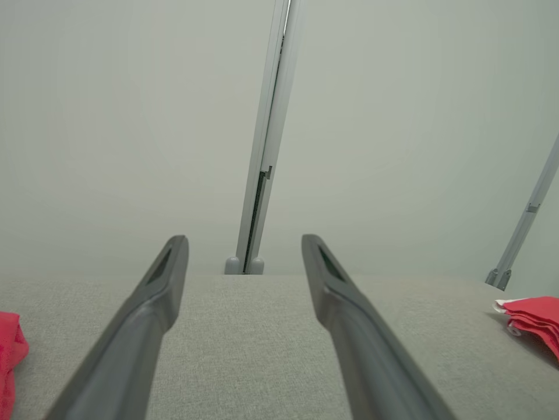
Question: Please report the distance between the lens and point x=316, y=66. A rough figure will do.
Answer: 27 in

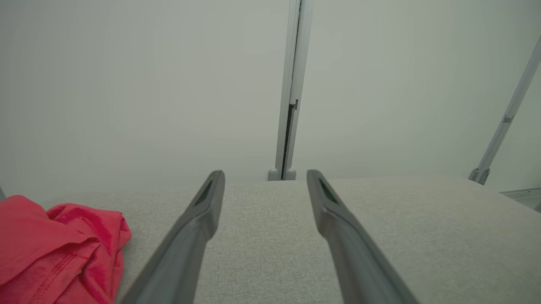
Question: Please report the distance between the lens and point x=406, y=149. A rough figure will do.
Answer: 34 in

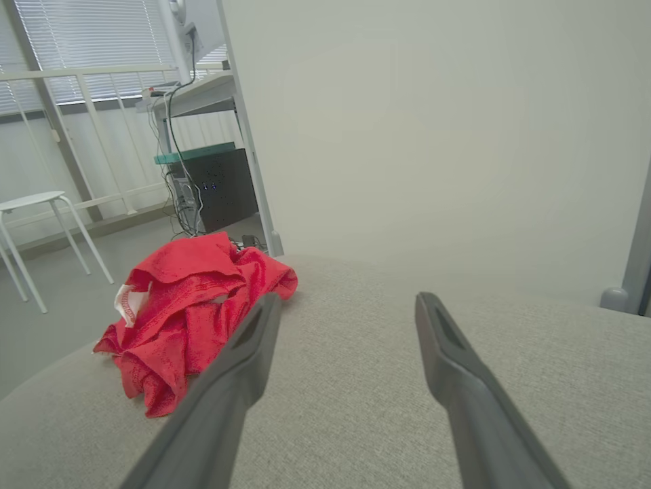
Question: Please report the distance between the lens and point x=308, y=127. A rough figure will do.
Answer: 36 in

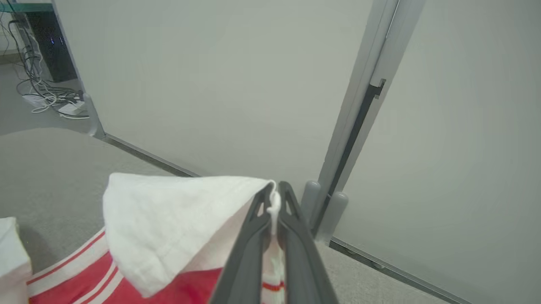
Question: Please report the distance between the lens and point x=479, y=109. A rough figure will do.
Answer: 12 in

